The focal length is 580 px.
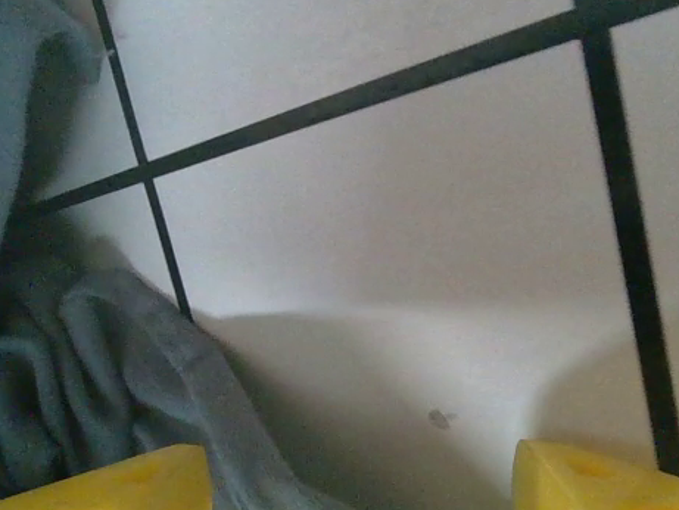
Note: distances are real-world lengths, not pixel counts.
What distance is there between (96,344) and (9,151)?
0.05m

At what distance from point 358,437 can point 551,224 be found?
5.9cm

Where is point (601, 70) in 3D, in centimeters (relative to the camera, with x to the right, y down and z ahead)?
(3.5, -2.4, 7.6)

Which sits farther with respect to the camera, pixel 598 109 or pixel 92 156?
pixel 92 156

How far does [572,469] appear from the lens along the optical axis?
78 millimetres

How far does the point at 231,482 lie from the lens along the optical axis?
0.10m

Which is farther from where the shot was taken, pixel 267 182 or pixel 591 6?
pixel 267 182

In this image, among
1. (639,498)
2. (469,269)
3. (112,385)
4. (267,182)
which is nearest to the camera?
(639,498)

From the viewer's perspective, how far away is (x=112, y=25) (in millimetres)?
130

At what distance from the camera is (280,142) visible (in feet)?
0.36

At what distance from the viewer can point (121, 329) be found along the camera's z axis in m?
0.14

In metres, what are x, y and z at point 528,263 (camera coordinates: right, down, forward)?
(0.029, 0.001, 0.088)

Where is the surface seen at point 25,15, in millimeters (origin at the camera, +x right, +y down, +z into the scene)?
(-65, -50, 121)

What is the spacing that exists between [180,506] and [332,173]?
0.194 feet

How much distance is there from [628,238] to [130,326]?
0.11 meters

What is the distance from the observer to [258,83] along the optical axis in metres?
0.11

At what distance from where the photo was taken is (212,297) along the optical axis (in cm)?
13.2

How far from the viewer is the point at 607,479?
74 millimetres

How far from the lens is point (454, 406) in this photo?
102 millimetres

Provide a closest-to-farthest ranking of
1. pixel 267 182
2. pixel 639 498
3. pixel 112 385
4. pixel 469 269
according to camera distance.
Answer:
1. pixel 639 498
2. pixel 469 269
3. pixel 267 182
4. pixel 112 385

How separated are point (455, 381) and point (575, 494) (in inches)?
1.29

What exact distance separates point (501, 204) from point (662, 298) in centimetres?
2.6

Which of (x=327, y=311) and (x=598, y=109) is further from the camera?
(x=327, y=311)
